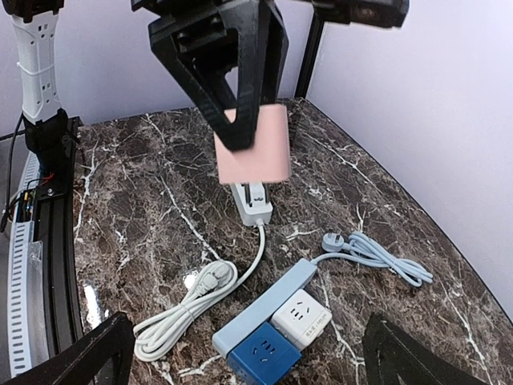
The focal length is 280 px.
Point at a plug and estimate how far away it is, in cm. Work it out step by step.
Location: (250, 196)
Opposite edges: (237, 207), (268, 198)
Size in the image = √((268 - 237)² + (207 - 198)²) = 32 px
Real size ≈ 5.7 cm
Depth = focal length × real size / size in the image = 280 × 5.7 / 32 = 49.9 cm
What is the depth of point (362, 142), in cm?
73.4
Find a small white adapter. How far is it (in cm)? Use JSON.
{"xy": [301, 318], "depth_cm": 30.1}
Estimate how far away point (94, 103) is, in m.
0.643
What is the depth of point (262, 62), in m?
0.127
